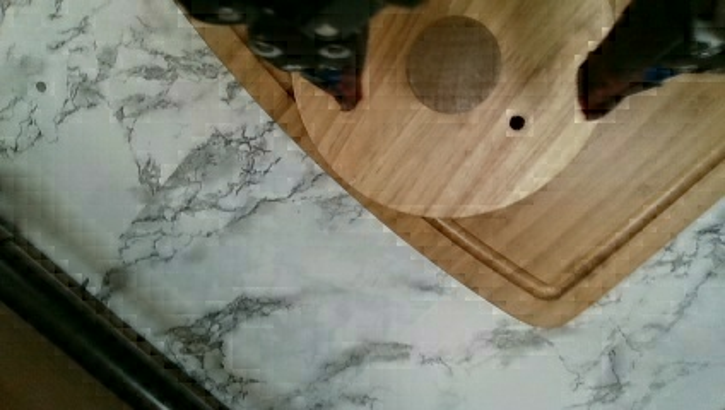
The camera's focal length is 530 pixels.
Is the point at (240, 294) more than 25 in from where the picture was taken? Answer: Nope
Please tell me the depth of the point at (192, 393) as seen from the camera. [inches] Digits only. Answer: 10.4
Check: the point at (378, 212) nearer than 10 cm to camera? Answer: Nope
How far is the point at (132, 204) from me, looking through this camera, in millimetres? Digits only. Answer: 313
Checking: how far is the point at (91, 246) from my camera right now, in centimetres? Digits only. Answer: 32.3
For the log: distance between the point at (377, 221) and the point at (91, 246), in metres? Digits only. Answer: 0.177
